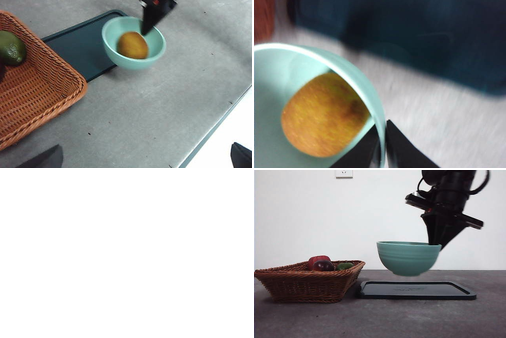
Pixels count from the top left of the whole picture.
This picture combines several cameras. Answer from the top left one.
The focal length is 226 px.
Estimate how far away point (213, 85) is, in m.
0.545
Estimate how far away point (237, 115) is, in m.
0.499
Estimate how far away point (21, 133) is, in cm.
33.1
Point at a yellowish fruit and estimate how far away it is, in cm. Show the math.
Pixel: (133, 44)
Opposite edges: (117, 45), (147, 45)
Span in the image = 147 - 117 = 30 px
Physical span ≈ 6.5 cm
Depth = focal length · physical span / span in the image = 226 · 6.5 / 30 = 49.0 cm
